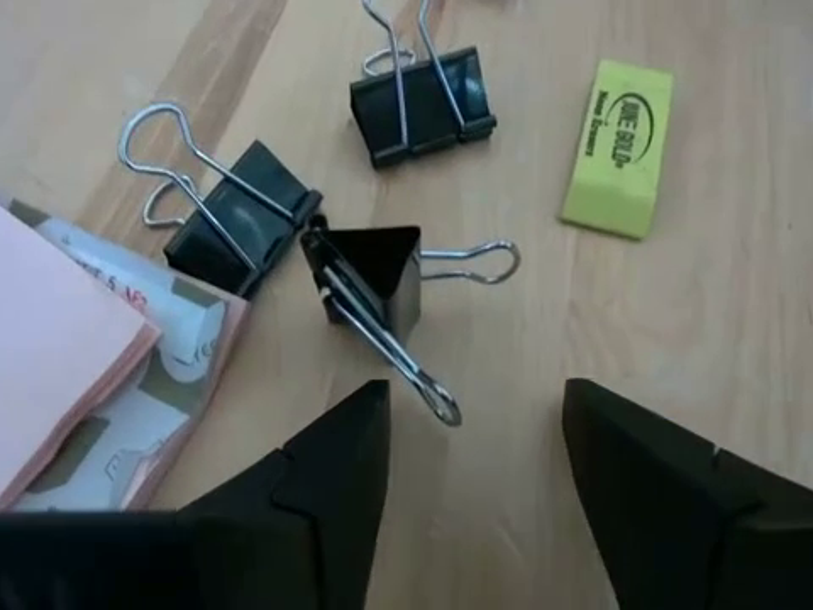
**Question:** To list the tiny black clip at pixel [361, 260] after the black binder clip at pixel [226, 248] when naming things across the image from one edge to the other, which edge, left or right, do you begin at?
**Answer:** Left.

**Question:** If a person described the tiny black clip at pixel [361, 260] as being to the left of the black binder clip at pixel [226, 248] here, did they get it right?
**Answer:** No.

